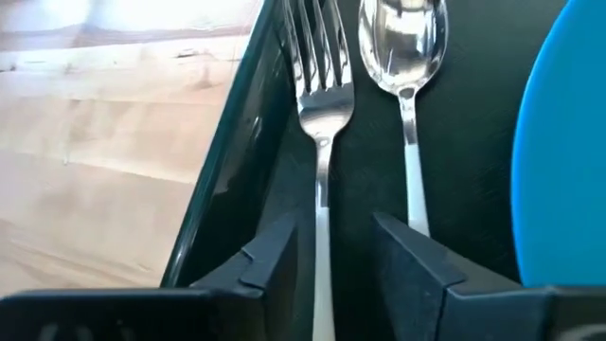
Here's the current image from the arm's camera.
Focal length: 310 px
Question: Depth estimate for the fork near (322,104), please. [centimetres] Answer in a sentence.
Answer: Along the camera's viewing axis, the fork near (322,104) is 13 centimetres out.

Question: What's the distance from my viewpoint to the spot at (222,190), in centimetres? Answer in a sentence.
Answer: The spot at (222,190) lies at roughly 13 centimetres from the camera.

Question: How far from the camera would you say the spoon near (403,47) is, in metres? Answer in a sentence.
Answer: The estimated depth of the spoon near (403,47) from the camera is 0.12 metres.

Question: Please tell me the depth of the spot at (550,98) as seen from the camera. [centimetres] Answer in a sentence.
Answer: The distance from the camera to the spot at (550,98) is 9 centimetres.

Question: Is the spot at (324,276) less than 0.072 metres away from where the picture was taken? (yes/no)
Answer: no

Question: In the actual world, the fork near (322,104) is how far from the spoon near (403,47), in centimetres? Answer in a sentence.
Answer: The real-world distance between the fork near (322,104) and the spoon near (403,47) is approximately 4 centimetres.

